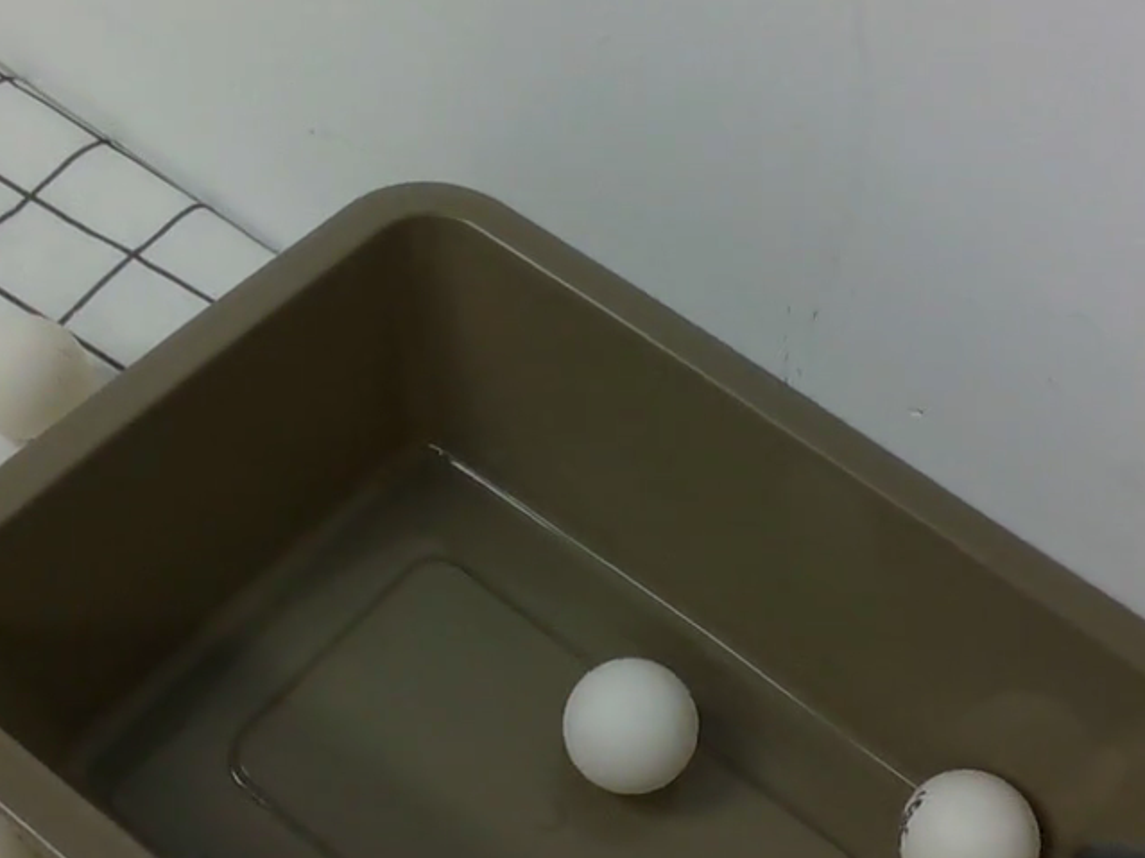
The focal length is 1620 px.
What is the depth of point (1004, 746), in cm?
48.5
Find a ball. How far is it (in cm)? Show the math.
Location: (628, 720)
Endpoints: (630, 658), (630, 794)
Size in the image = 794 - 658 = 136 px
Physical size: about 4.1 cm
Depth = focal length * physical size / size in the image = 1620 * 4.1 / 136 = 48.8 cm
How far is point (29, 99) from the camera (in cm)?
63.6
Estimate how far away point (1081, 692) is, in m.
0.46
